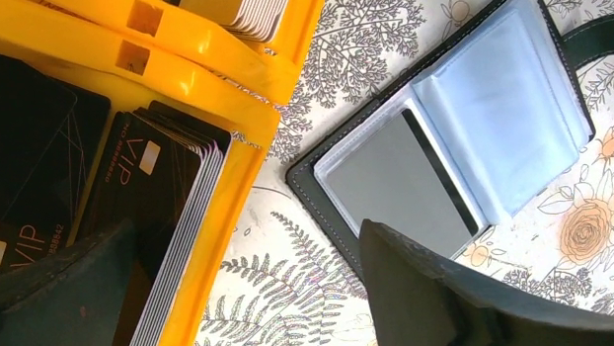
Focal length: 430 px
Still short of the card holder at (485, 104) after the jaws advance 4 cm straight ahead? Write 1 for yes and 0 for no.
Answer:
1
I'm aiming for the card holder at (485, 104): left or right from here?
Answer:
right
